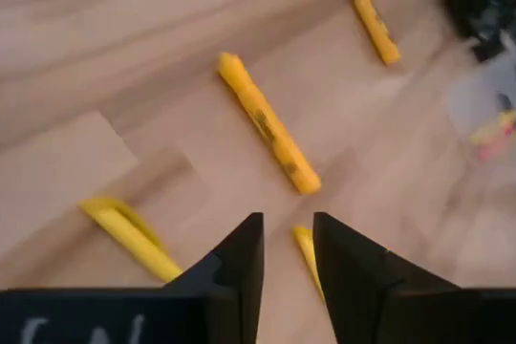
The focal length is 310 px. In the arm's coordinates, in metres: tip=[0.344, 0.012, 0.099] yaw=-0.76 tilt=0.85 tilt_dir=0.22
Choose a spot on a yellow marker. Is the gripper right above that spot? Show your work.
Yellow marker: at (299, 170)
Spot straight below the gripper: (189, 250)
Gap right in the picture ≈ 0.075 m
Gap up in the picture ≈ 0.062 m
Picture right, in the arm's axes = (cos(yaw), sin(yaw)) = (cos(-0.76), sin(-0.76)) = (0.725, -0.689)
Picture up, in the arm's axes = (-sin(yaw), cos(yaw)) = (0.689, 0.725)
Move = gap right × picture right + gap up × picture up = 0.075 × (0.725, -0.689) + 0.062 × (0.689, 0.725) = (0.097, -0.007) m
Target = tip + move = (0.344, 0.012) + (0.097, -0.007) = (0.441, 0.005) m
Distance to move = √(0.097² + (-0.007)²) = 0.097 m
Lined up (within 0.02 m)? 0.097 ≥ 0.02, so no
